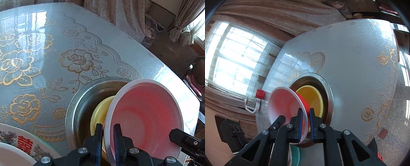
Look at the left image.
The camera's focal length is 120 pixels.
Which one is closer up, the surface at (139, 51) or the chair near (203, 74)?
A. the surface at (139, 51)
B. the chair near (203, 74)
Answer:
A. the surface at (139, 51)
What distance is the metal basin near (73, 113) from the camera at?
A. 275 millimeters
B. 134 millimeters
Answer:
B. 134 millimeters
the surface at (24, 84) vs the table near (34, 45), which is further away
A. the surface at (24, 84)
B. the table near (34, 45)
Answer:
B. the table near (34, 45)
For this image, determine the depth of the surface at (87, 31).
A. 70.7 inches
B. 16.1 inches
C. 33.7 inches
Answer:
B. 16.1 inches
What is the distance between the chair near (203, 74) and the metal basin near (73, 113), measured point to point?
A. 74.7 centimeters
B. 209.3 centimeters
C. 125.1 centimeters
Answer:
B. 209.3 centimeters
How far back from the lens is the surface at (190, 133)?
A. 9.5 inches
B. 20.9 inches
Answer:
A. 9.5 inches
